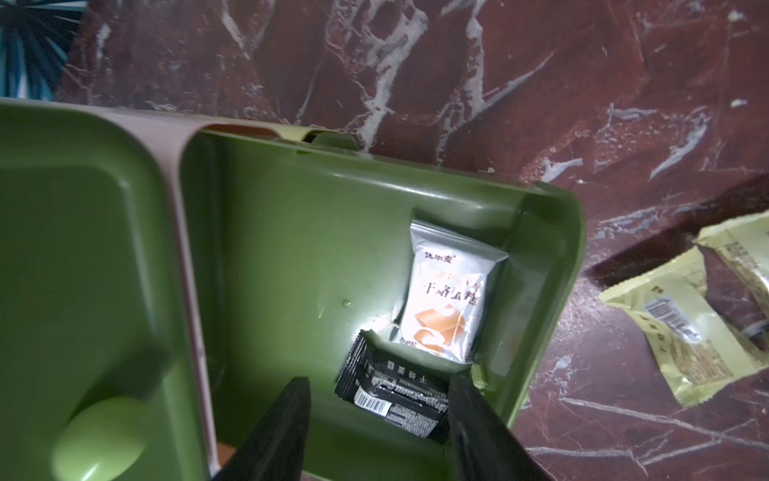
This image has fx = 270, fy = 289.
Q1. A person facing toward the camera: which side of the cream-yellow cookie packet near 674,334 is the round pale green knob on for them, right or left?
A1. right

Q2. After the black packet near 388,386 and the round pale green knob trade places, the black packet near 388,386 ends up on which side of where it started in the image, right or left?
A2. left

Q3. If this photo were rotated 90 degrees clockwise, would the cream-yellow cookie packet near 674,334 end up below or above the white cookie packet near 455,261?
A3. below

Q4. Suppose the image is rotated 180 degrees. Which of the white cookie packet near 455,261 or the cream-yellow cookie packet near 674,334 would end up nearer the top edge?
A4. the cream-yellow cookie packet

